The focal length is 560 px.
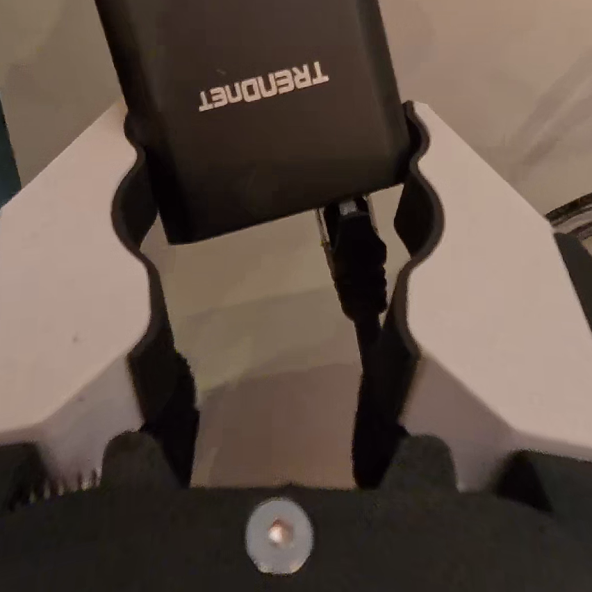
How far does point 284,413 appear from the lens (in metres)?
0.29

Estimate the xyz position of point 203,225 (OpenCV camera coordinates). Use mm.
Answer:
(-18, -15, 108)

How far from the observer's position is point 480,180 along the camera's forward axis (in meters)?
0.10

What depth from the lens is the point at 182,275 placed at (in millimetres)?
280

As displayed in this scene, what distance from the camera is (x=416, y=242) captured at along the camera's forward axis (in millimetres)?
108

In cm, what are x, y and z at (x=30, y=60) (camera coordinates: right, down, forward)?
(-14.1, -12.4, 26.9)

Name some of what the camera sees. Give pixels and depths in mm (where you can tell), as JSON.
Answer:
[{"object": "black cord", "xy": [360, 264]}, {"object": "small black switch", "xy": [252, 83], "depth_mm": 98}]

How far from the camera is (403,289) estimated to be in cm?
8.2

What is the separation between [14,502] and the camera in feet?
0.20

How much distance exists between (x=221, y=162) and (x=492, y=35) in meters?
0.19

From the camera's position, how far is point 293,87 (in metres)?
0.10

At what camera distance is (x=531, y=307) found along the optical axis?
81mm
